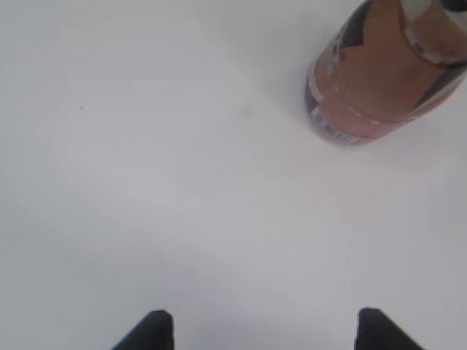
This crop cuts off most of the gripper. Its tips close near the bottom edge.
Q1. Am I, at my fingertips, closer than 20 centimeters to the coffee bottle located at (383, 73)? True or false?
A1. True.

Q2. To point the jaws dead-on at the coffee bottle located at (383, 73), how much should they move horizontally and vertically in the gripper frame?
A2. Right by 4.7 centimeters, up by 5.8 centimeters.

